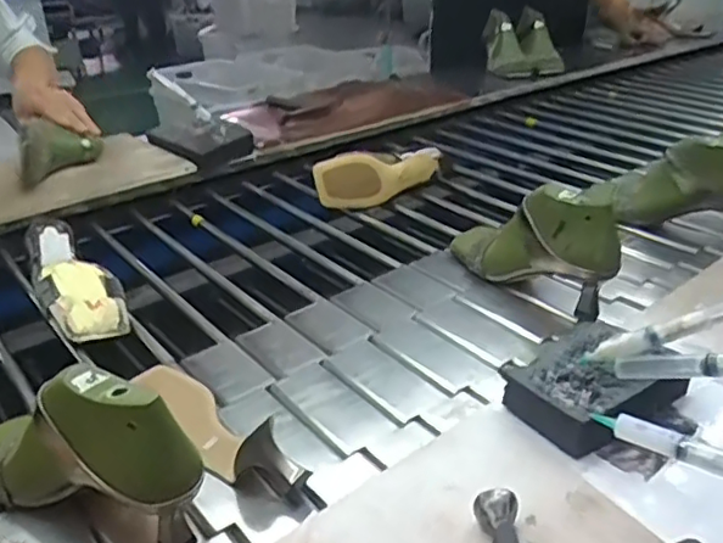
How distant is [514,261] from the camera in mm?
789

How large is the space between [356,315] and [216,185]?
0.469 metres

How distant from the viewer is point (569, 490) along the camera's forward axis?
18.61 inches

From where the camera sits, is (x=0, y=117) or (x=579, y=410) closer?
(x=579, y=410)

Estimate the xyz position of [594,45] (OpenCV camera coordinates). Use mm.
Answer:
(588, -570, 1745)

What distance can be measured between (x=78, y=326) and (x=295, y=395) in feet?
0.854

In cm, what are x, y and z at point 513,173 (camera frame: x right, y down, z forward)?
(26.1, -16.9, 119.0)

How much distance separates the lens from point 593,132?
4.807ft

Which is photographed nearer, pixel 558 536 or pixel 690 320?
pixel 558 536

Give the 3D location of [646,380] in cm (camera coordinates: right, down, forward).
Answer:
(21.0, 8.0, 51.0)

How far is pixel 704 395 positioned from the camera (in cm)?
54.7

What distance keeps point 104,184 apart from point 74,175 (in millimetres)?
41

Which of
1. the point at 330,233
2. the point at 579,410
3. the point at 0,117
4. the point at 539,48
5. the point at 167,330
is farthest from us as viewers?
the point at 539,48

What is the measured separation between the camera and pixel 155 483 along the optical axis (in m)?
0.460

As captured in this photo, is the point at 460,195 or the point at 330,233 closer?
the point at 330,233

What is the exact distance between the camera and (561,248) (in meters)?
0.731

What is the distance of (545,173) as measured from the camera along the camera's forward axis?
3.929 feet

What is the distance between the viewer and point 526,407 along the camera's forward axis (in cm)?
52.4

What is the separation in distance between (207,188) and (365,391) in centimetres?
59.1

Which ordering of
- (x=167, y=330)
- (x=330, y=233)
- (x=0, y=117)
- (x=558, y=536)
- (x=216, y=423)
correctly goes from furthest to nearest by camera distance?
(x=0, y=117)
(x=167, y=330)
(x=330, y=233)
(x=216, y=423)
(x=558, y=536)

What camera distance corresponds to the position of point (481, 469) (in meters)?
0.484

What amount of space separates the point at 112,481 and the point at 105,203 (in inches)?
26.12

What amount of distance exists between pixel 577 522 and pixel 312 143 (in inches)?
35.57
